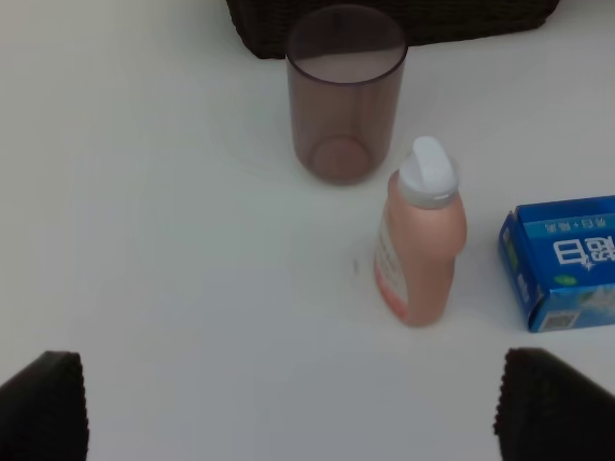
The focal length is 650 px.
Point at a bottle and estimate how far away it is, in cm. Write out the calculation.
Pixel: (420, 241)
Endpoints: (380, 223), (465, 240)
Apparent size = sqrt((465 - 380)**2 + (240 - 223)**2) = 87 px
Actual size ~ 4.6 cm
Depth = focal length * actual size / apparent size = 650 * 4.6 / 87 = 34.4 cm
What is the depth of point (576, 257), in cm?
35.3
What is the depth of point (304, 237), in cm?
42.5
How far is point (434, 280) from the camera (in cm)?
34.2
